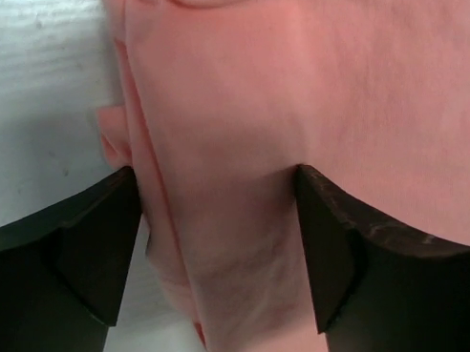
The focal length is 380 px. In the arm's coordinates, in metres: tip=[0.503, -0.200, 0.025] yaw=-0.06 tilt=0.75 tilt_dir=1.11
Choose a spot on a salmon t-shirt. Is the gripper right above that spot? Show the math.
Salmon t-shirt: pixel (344, 60)
Spot straight below the gripper: (218, 172)
Offset right in the picture: about 0.046 m
Offset up in the picture: about 0.044 m
Picture right, in the arm's axes = (cos(yaw), sin(yaw)) = (cos(-0.06), sin(-0.06)) = (0.998, -0.060)
Picture up, in the arm's axes = (-sin(yaw), cos(yaw)) = (0.060, 0.998)
Move = offset right * picture right + offset up * picture up = 0.046 * (0.998, -0.060) + 0.044 * (0.060, 0.998) = (0.049, 0.041) m
Target = tip + move = (0.503, -0.200) + (0.049, 0.041) = (0.552, -0.159) m
Length of the move = sqrt(0.049^2 + 0.041^2) = 0.064 m
Lined up (within 0.02 m)? 0.064 >= 0.02, so no
